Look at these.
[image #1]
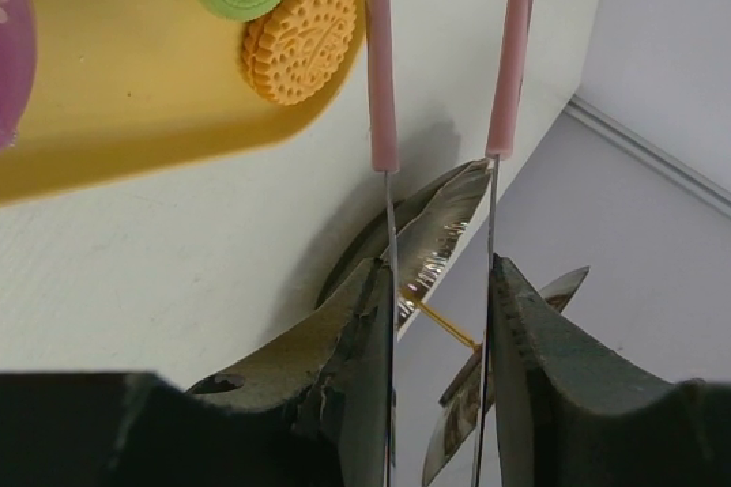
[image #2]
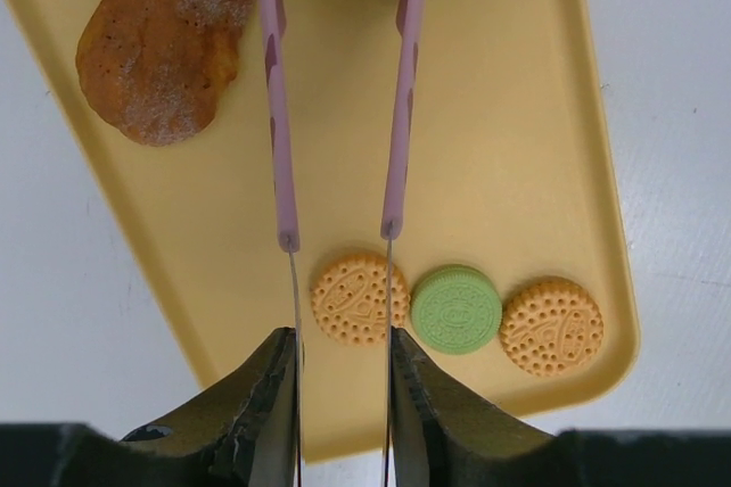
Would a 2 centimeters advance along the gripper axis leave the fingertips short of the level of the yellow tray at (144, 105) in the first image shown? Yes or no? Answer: Yes
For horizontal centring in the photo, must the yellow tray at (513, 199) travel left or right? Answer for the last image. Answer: Left
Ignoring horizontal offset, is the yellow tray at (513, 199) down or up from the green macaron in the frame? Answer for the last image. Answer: Up
